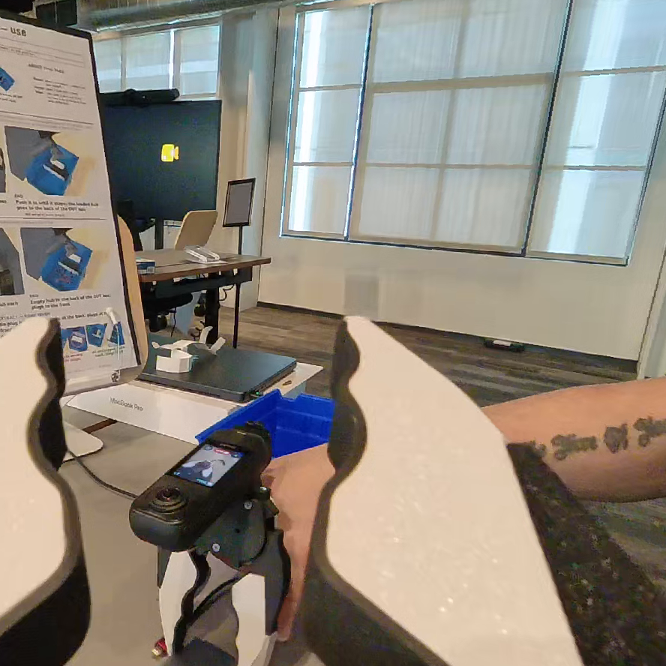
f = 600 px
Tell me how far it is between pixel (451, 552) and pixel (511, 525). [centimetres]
1.0 centimeters
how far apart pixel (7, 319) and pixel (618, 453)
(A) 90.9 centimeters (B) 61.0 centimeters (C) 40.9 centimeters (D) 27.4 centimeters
B
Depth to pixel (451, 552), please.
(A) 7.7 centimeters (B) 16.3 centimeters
A
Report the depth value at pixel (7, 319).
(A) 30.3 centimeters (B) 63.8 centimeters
B
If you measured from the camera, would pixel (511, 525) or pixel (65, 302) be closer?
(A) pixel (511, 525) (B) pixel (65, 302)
A
